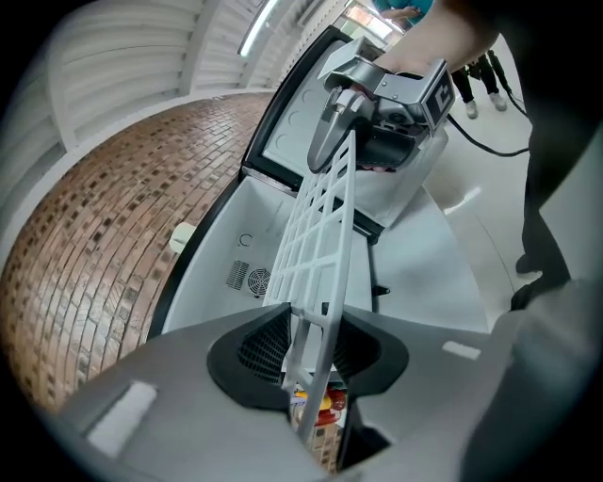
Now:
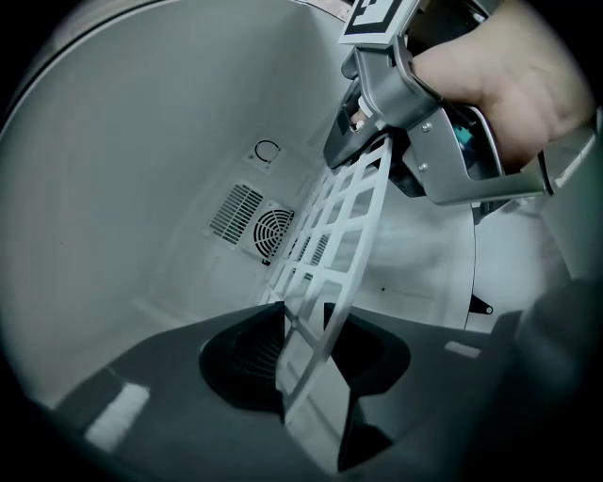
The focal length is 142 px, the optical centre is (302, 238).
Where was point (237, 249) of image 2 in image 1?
[241, 292]
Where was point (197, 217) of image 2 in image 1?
[219, 280]
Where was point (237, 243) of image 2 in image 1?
[241, 289]
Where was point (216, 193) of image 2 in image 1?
[225, 267]
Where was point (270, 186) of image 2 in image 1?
[251, 258]
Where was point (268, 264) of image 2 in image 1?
[257, 297]
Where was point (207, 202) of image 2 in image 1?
[222, 272]
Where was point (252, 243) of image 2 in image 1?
[248, 288]
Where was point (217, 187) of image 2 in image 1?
[225, 264]
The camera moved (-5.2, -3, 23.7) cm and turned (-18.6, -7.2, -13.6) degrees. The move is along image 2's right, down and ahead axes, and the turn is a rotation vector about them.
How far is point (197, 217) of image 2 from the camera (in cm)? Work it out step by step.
Match in image 1: (219, 280)
Lens distortion: too large to triangulate
Depth by eye ≈ 17.6 cm
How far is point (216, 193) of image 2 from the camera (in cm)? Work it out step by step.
Match in image 1: (225, 267)
Lens distortion: too large to triangulate
Depth by eye ≈ 18.9 cm
